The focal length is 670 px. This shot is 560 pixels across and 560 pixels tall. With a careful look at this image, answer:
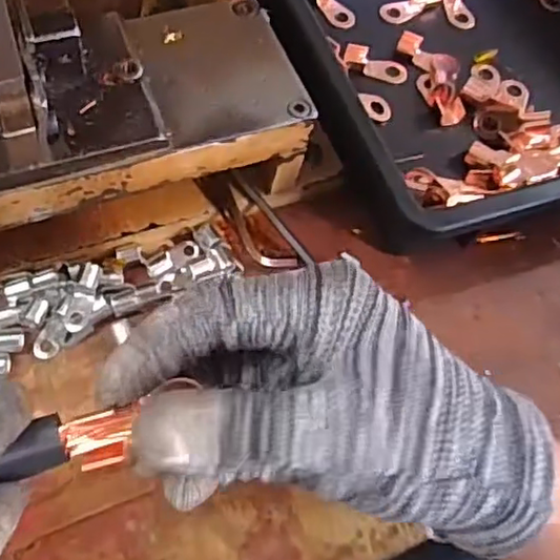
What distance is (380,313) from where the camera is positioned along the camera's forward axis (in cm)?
20.9

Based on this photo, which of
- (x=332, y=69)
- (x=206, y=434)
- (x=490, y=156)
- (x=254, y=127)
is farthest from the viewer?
(x=490, y=156)

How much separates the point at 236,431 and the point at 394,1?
36.9cm

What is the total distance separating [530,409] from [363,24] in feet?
1.028

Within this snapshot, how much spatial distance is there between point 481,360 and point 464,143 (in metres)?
0.130

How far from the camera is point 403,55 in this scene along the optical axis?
437 millimetres

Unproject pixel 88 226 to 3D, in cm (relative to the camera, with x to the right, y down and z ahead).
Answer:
(-10.1, -2.9, 34.2)

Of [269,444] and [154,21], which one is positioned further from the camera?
[154,21]

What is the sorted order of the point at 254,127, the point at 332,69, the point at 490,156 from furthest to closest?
the point at 490,156 → the point at 332,69 → the point at 254,127

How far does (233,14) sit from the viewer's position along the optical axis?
32.8 centimetres

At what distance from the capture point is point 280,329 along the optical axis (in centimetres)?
20.9

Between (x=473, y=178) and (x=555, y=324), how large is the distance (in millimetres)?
89

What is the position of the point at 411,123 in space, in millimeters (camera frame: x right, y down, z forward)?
(81, -99, 417)

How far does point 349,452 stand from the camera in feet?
0.644

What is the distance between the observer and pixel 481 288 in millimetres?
382

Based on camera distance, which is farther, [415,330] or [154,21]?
[154,21]

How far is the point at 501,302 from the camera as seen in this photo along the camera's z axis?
1.250ft

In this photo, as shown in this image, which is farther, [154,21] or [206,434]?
[154,21]

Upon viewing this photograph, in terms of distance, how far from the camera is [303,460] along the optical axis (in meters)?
0.196

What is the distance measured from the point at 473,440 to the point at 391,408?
2.5 cm

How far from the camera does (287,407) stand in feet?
0.649

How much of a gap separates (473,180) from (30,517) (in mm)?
292

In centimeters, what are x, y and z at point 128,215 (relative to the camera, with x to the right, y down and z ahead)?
(-8.1, -3.5, 34.8)
